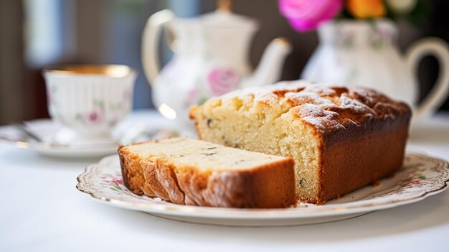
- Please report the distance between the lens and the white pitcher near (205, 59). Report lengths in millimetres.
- 932 millimetres
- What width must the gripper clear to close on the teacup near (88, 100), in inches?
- 3.7 inches
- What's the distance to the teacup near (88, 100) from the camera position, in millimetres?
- 844 millimetres
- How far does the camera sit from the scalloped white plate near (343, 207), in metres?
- 0.576 metres
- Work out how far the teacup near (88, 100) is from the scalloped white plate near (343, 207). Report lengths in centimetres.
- 35.9 centimetres
